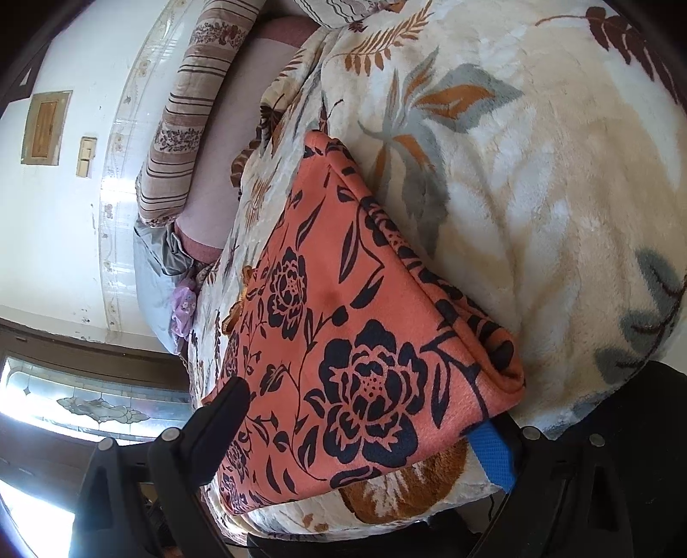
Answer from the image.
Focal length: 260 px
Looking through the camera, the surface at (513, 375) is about 7.1 centimetres away.
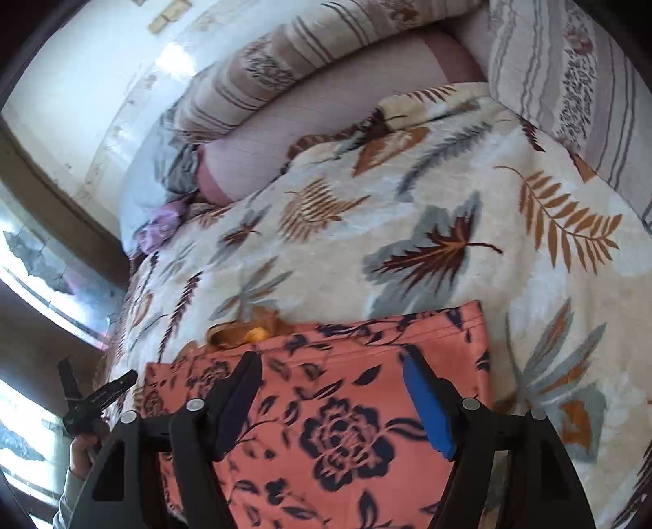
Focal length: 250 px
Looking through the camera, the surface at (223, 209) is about 60.0 centimetres away.
